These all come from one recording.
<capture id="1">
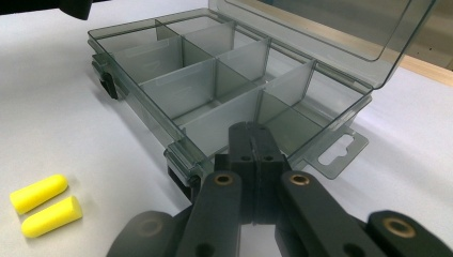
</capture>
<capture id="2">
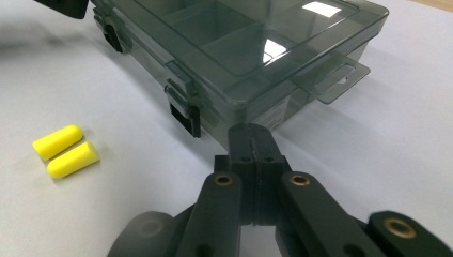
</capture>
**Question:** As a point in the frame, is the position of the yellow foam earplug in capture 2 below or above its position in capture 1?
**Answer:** Above.

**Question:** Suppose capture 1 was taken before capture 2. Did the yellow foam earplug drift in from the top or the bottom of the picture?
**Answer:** The bottom.

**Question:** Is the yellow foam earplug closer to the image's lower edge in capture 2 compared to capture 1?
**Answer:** No.

